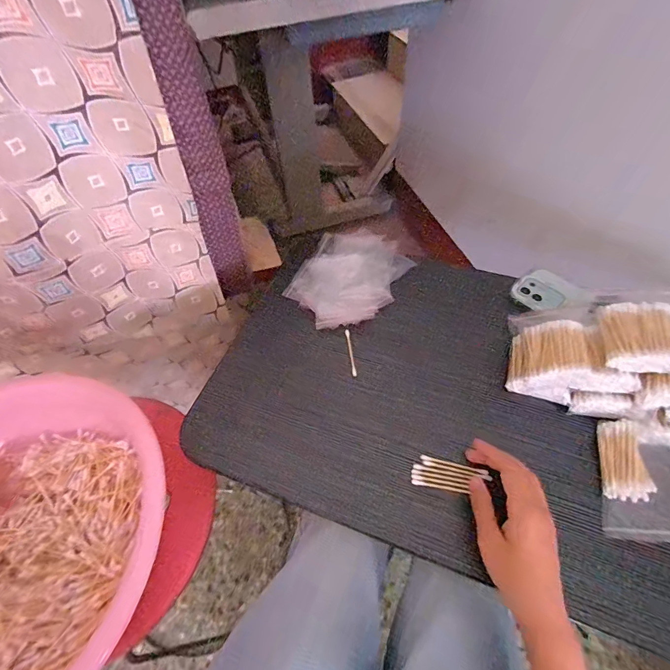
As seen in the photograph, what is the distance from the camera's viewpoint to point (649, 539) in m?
0.325

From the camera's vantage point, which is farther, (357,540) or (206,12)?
(206,12)

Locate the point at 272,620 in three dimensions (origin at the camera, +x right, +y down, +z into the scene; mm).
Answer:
(-61, 281, 364)

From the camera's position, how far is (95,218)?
45.5 centimetres

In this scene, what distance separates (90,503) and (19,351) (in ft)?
1.066

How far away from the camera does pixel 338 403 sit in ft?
1.505

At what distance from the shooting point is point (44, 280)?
45.3cm

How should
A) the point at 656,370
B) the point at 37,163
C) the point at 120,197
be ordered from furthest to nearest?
the point at 120,197 > the point at 37,163 > the point at 656,370

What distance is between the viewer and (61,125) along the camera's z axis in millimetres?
382

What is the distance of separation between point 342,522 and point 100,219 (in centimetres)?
46.1

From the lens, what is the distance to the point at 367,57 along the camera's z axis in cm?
162.9

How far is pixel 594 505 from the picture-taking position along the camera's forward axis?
0.366m

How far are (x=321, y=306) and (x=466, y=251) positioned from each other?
26.34 inches

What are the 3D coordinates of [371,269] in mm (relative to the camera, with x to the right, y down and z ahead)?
(53, -96, 542)

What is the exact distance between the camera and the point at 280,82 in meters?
0.786

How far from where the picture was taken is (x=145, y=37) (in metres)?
0.350

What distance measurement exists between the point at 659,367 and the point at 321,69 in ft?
5.983

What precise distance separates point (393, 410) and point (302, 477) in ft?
0.441

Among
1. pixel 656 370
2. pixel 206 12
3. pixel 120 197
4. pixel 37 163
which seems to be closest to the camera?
pixel 656 370

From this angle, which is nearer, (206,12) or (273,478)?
(273,478)

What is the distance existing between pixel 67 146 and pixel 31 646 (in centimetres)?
48.9

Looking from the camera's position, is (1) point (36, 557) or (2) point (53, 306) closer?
(1) point (36, 557)

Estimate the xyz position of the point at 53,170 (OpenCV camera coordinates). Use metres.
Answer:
(-0.305, -0.179, 0.401)
